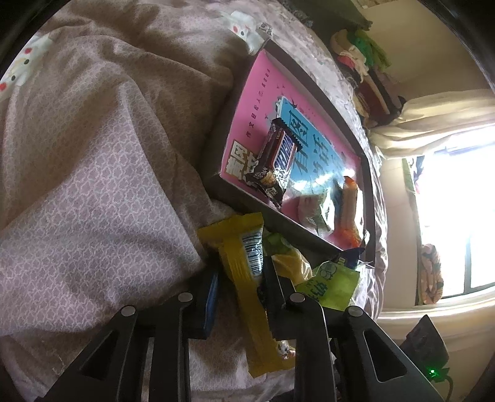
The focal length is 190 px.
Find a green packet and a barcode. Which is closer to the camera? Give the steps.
Green packet: pixel (332, 285), depth ≈ 12.9 cm
Barcode: pixel (251, 242), depth ≈ 10.2 cm
Comparison: 10.2 < 12.9
Closer: barcode
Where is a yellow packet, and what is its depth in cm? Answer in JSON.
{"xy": [236, 236], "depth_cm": 10.1}
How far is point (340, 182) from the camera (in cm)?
26.2
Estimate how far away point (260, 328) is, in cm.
9.5
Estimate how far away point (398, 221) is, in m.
1.299
